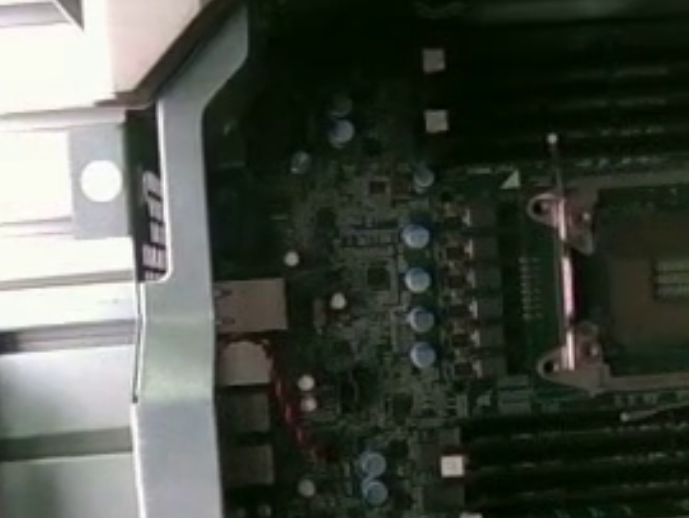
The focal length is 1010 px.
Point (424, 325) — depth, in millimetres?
346 mm.
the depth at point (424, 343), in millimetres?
347 mm.
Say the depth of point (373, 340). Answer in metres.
0.350 m.
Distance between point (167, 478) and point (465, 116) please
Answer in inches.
7.5 in.
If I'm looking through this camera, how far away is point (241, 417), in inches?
13.0 in.
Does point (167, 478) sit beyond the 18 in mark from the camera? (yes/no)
No.
